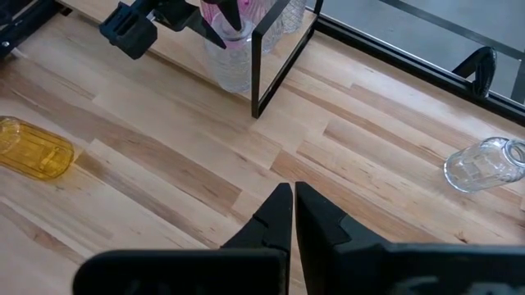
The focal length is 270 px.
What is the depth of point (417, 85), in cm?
45.7
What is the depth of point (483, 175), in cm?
34.7
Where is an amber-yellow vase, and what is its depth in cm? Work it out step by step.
Position in the image: (33, 149)
Edge pixels: (23, 173), (41, 128)
Size in pixels = sqrt((41 - 23)**2 + (173 - 128)**2) = 48 px
Actual size ~ 5.9 cm
Distance = focal length * actual size / size in pixels = 270 * 5.9 / 48 = 33.2 cm
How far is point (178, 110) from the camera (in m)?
0.42
